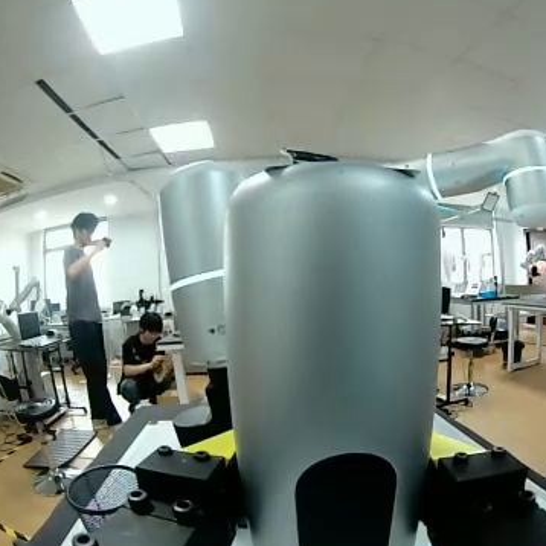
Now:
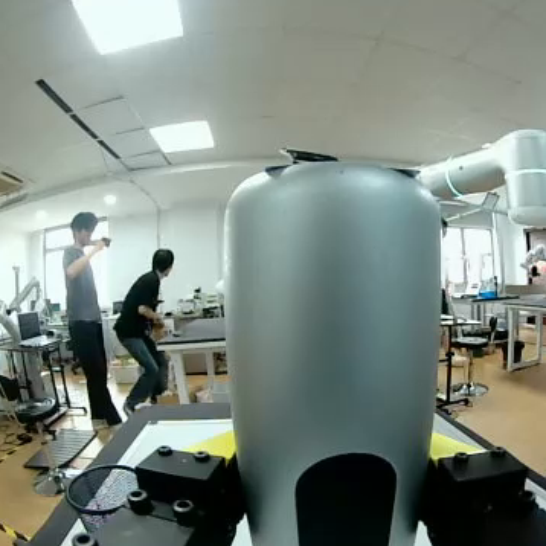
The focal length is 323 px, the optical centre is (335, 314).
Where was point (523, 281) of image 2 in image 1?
[523, 281]
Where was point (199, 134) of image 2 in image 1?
[199, 134]
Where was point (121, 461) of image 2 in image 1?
[121, 461]
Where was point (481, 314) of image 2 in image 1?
[481, 314]
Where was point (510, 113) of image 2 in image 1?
[510, 114]
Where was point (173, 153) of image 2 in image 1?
[173, 153]
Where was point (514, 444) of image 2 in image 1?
[514, 444]
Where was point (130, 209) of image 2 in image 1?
[130, 209]
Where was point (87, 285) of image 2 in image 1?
[87, 286]
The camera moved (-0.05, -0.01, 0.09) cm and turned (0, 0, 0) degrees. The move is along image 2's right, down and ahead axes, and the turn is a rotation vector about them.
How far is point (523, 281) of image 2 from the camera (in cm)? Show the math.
Same point in image 1: (523, 281)
Lens distortion: too large to triangulate
Depth by eye ≈ 530.1 cm
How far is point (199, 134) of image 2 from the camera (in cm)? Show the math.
Same point in image 1: (199, 134)
Lens distortion: too large to triangulate
Depth by eye ≈ 266.1 cm
